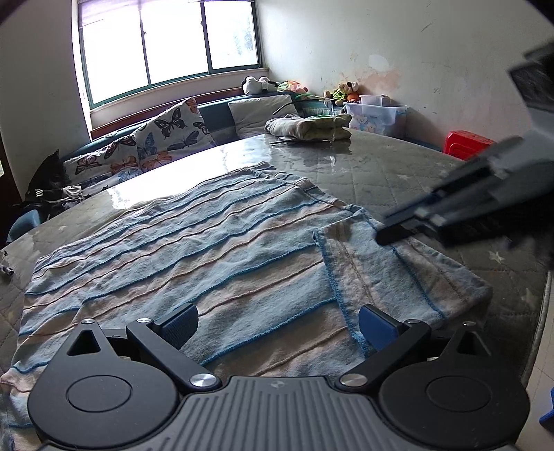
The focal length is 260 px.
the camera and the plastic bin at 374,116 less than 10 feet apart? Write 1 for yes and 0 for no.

1

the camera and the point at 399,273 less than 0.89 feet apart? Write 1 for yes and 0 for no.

1

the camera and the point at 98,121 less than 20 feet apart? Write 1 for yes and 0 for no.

1

